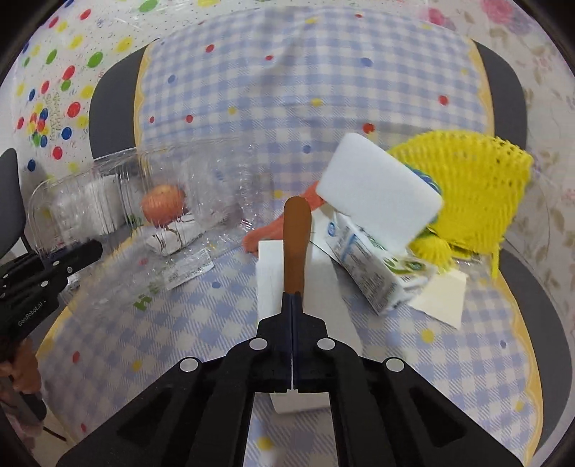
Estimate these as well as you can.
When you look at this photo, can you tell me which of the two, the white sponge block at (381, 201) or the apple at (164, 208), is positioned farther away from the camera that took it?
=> The apple is the more distant one.
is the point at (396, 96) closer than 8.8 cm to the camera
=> No.
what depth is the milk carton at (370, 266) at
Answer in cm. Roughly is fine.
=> Roughly 18 cm from the viewpoint.
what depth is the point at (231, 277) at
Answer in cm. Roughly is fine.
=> Close to 22 cm.
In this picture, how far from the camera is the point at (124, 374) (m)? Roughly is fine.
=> Approximately 0.13 m.
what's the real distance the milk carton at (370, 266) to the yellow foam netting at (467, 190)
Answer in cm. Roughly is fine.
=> Around 12 cm.
